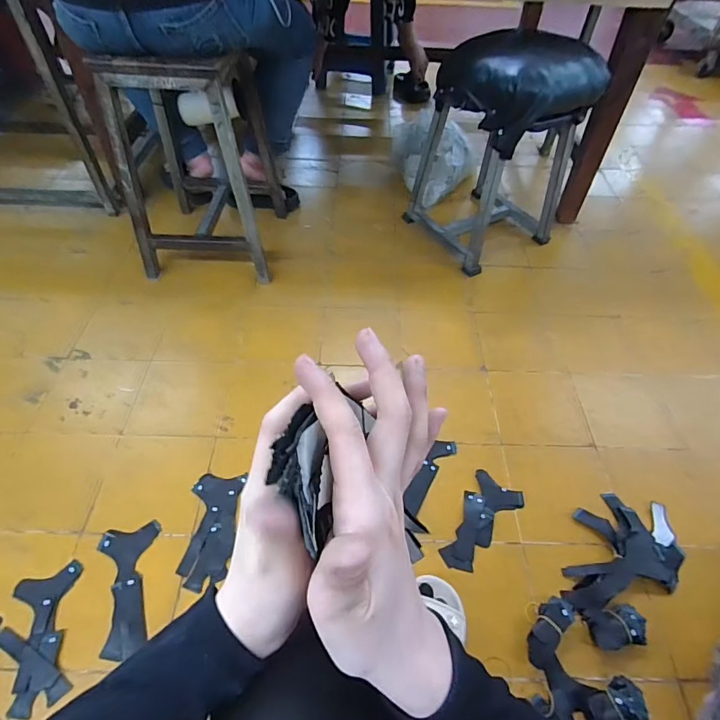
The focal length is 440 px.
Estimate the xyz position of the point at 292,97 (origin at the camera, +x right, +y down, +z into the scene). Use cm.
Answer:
(-17.4, -67.4, 112.0)

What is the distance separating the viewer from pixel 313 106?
192.3 centimetres

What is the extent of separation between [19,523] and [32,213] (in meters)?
0.987

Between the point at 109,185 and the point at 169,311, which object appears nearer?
the point at 169,311

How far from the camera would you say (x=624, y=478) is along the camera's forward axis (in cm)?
85.4

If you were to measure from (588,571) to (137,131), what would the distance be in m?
1.676

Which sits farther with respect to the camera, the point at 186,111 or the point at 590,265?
the point at 590,265

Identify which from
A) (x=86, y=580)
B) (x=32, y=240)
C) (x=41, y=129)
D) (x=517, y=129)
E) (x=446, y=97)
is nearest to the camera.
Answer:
(x=86, y=580)

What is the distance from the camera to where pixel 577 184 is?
1309 mm

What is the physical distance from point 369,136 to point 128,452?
1.797m

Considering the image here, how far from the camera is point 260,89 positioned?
107.6 cm

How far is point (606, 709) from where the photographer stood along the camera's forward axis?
0.624 metres

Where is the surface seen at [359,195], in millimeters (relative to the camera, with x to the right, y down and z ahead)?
(-1, -560, 1481)

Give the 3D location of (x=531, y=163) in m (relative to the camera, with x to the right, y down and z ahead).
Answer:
(0.666, -0.763, 1.690)

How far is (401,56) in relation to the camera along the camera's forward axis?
5.943 ft

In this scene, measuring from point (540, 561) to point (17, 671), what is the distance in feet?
2.781

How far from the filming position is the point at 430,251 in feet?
4.143

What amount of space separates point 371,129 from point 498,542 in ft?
6.253

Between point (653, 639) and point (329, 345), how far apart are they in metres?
0.817

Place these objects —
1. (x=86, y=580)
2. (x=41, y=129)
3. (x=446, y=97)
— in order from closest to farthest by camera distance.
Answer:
1. (x=86, y=580)
2. (x=446, y=97)
3. (x=41, y=129)

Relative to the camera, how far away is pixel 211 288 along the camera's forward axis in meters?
1.163

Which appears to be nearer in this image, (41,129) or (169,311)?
(169,311)

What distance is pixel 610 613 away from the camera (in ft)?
2.334
